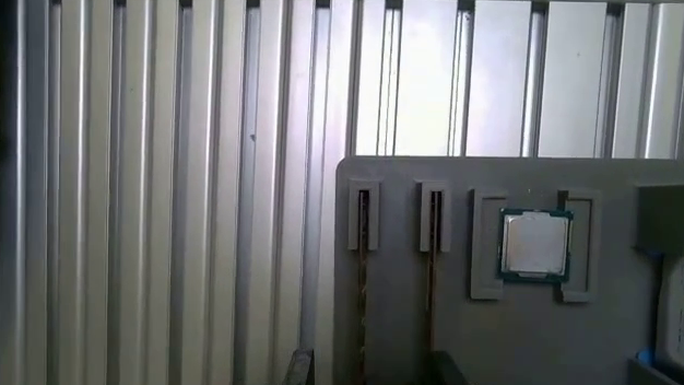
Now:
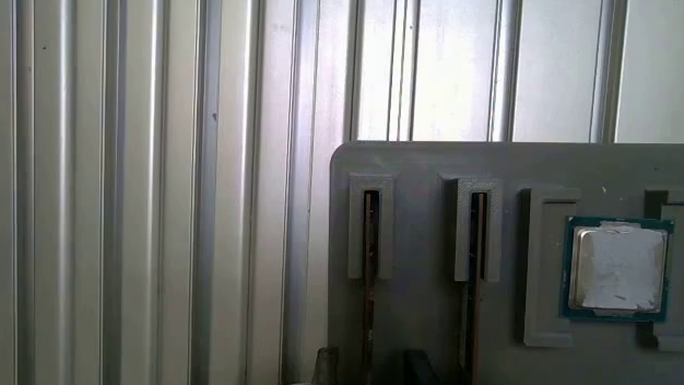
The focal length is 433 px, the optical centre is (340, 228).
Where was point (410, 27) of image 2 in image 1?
[393, 74]
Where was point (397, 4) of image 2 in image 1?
[383, 59]
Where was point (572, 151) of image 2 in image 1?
[505, 163]
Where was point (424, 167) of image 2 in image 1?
[401, 174]
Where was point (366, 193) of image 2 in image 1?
[360, 191]
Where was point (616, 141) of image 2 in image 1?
[539, 155]
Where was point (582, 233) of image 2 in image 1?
[510, 219]
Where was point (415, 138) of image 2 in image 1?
[396, 154]
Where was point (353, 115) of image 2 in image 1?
[352, 138]
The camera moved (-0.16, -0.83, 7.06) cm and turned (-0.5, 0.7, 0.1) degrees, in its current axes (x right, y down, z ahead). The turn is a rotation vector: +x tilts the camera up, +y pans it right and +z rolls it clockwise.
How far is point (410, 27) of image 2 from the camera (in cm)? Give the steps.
Same point in image 1: (393, 74)
Lens distortion: small
Corrected for the turn = (393, 74) rotated by (0.5, -0.7, -0.1) degrees = (388, 70)
Parallax in y = 70 - 27 = 43 px
Pixels from centre = 70 - 228 = -158 px
Depth = (focal length * move down - pixels from centre * move ahead) / parallax = (433 * (-0.83) - (-158) * 7.06) / 43 = (-359.39 - (-1115.48)) / 43 = 756.09 / 43 = 17.6 cm
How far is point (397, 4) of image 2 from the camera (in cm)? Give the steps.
Same point in image 1: (383, 59)
Lens distortion: small
Corrected for the turn = (383, 59) rotated by (0.5, -0.7, -0.1) degrees = (378, 55)
Parallax in y = 55 - 4 = 51 px
Pixels from centre = 55 - 228 = -173 px
Depth = (focal length * move down - pixels from centre * move ahead) / parallax = (433 * (-0.83) - (-173) * 7.06) / 51 = (-359.39 - (-1221.38)) / 51 = 861.99 / 51 = 16.9 cm
